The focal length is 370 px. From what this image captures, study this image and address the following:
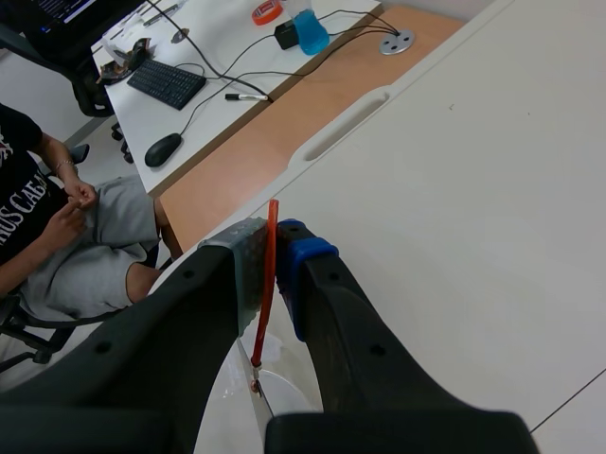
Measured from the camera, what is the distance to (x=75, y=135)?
273.9cm

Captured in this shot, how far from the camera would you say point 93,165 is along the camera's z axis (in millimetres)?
2535

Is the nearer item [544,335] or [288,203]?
[544,335]

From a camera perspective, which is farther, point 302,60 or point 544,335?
point 302,60

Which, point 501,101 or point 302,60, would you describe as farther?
point 302,60

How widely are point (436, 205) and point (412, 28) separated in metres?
0.624

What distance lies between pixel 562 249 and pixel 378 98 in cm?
21.9

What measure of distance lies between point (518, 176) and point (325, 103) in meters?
0.538

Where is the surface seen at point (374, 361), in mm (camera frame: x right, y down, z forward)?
(11, 24, 63)

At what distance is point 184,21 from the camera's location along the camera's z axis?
1.299m

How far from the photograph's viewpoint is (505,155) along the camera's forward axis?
0.276 m

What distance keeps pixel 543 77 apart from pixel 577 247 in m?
0.155

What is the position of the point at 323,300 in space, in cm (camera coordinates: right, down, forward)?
(0.3, 1.7, 8.2)

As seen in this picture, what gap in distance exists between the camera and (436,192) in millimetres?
284

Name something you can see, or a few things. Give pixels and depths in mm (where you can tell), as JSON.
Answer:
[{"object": "seated person", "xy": [66, 237]}, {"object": "thin orange handle", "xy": [268, 284]}, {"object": "keyboard", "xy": [169, 83], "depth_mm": 1042}]

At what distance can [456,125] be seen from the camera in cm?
30.8

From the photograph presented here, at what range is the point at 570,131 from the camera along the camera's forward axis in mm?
265

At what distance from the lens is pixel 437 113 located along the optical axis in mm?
322
